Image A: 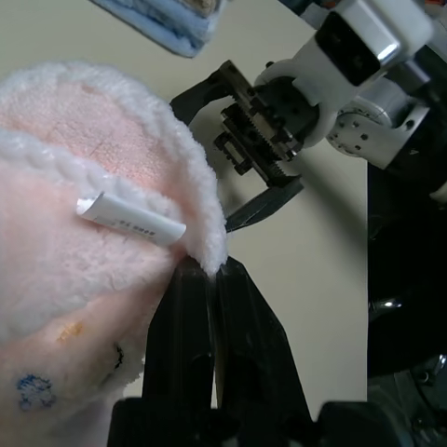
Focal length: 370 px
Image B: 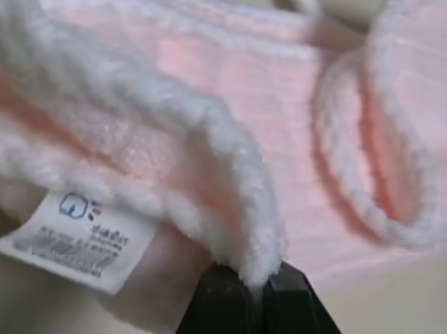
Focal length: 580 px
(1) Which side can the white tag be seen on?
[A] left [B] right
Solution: [A] left
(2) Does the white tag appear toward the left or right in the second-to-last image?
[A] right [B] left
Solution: [B] left
